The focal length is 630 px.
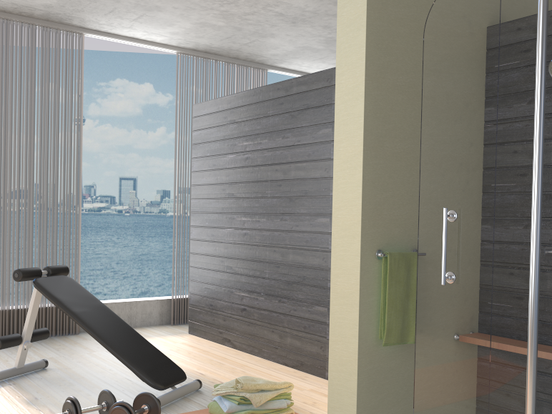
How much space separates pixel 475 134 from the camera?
2.38 meters

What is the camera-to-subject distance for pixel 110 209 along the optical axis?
34.5 meters

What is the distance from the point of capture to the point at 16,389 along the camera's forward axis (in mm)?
3970

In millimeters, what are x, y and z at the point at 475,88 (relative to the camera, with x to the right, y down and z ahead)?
(753, -446, 2383)

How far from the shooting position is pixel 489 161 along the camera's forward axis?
232 cm

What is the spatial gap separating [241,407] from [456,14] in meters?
2.21

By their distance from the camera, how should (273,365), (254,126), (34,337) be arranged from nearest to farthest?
1. (34,337)
2. (273,365)
3. (254,126)

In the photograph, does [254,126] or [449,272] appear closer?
[449,272]

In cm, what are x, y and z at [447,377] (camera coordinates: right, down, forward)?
(67, 67, 244)

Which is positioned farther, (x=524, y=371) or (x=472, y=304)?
(x=472, y=304)

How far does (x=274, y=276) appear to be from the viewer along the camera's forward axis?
4.85 metres

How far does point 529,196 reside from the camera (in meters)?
2.19

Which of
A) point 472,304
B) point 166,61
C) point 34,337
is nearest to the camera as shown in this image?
point 472,304

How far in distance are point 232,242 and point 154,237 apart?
30.0m

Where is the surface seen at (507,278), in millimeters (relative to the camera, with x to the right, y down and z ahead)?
(830, 256, 2244)

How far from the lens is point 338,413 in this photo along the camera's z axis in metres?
2.91

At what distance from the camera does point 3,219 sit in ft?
17.8

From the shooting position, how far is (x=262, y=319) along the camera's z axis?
4967 mm

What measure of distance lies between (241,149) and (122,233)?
30.4 m

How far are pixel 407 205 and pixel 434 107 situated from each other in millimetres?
604

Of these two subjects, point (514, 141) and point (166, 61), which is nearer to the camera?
point (514, 141)

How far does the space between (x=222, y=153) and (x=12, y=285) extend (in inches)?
83.3

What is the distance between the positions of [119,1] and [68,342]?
2.84 meters
